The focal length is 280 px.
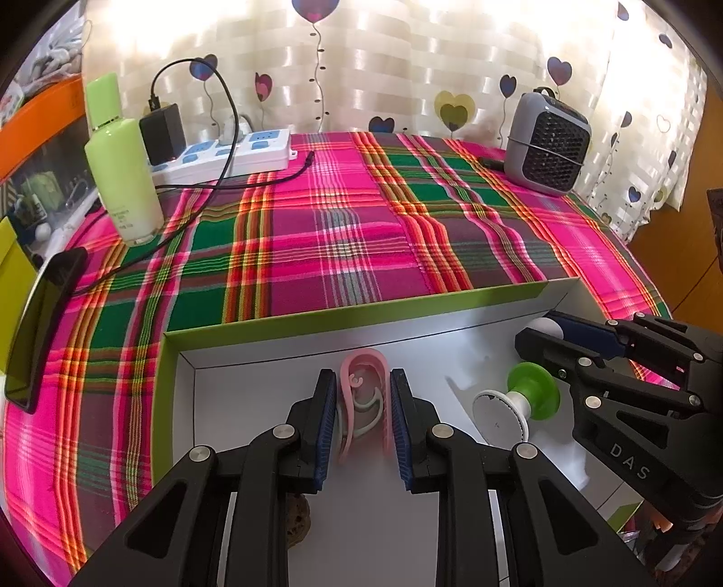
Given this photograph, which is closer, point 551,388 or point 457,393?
point 551,388

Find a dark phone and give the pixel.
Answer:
(42, 325)

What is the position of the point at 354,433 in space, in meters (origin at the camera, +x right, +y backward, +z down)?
(-0.003, -0.112, 0.055)

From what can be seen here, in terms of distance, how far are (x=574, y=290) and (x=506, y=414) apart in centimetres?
11.2

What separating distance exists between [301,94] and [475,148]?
0.274 metres

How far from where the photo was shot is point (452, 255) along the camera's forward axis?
19.2 cm

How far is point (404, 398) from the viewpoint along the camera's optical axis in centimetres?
9.5

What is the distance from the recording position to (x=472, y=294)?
125 mm

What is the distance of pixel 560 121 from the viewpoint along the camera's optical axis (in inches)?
8.15

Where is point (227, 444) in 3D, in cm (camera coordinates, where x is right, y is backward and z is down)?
(-6.1, -10.5, 6.2)

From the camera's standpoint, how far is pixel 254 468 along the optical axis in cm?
6.1

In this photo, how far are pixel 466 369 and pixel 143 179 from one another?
0.265 m

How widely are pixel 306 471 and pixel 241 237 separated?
171 mm

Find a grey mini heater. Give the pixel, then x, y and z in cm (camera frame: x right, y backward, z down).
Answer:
(546, 145), at (22.1, -23.4, -19.3)

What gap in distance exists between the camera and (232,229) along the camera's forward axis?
0.630 ft

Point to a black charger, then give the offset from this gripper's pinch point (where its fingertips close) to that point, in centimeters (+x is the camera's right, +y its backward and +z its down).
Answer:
(162, 135), offset (-21.4, -7.0, -22.1)

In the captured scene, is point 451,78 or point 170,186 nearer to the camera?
point 170,186

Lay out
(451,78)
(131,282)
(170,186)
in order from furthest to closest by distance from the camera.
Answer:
(451,78) → (170,186) → (131,282)

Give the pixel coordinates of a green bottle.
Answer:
[122,167]

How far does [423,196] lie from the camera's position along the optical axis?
0.240 meters

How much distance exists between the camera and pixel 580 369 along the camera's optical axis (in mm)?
92
